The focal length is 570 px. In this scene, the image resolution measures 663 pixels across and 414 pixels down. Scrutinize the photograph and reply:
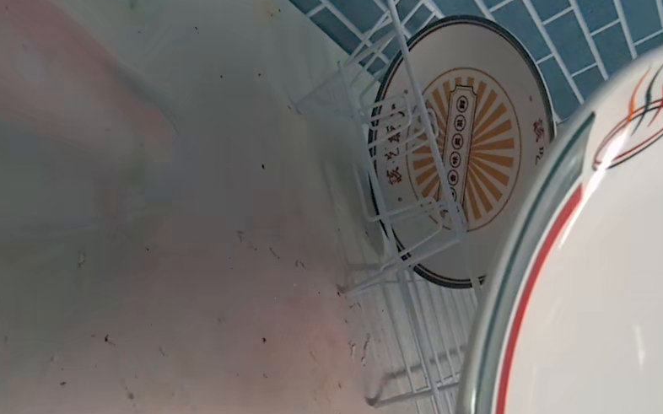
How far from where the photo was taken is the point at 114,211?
292mm

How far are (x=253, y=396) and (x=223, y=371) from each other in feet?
0.08

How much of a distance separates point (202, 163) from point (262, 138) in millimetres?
68

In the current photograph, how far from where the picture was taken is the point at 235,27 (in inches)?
16.93

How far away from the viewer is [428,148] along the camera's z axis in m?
0.43

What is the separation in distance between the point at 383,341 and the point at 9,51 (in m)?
0.30

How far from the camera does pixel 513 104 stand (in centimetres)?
39.1

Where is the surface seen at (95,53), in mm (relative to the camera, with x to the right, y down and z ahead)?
(-120, -75, 316)

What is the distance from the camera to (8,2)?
286mm

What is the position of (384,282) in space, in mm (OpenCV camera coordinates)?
(47, 60, 466)

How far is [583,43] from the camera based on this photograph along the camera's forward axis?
0.65m

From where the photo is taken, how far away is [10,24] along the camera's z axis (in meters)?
0.28

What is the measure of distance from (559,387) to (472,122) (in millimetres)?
297

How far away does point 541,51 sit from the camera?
25.83 inches

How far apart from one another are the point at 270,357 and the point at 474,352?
0.794 feet

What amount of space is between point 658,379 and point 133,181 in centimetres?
25.4

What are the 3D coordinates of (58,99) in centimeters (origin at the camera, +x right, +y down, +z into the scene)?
(-12.6, -4.7, 28.8)

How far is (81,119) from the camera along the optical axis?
11.62 inches

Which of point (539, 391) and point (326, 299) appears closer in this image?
point (539, 391)
